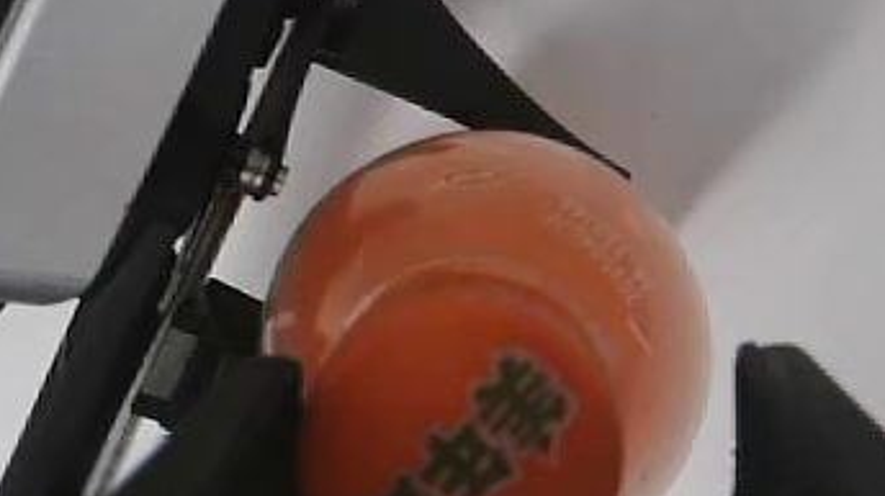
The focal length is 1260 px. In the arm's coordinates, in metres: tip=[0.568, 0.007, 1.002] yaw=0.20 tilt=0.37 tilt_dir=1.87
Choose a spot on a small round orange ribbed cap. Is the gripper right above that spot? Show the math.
Small round orange ribbed cap: at (482, 373)
Spot straight below the gripper: (521, 450)
Gap right in the image ≈ -0.003 m
Gap up in the image ≈ 0.011 m
Image right, in the arm's axes = (cos(yaw), sin(yaw)) = (cos(0.20), sin(0.20)) = (0.980, 0.199)
Image up, in the arm's axes = (-sin(yaw), cos(yaw)) = (-0.199, 0.980)
Move = gap right * image right + gap up * image up = -0.003 * (0.980, 0.199) + 0.011 * (-0.199, 0.980) = (-0.005, 0.010) m
New position = tip + move = (0.568, 0.007) + (-0.005, 0.010) = (0.563, 0.017) m
Distance to move = sqrt((-0.005)^2 + 0.010^2) = 0.011 m
Lined up (within 0.02 m)? 0.011 < 0.02, so yes
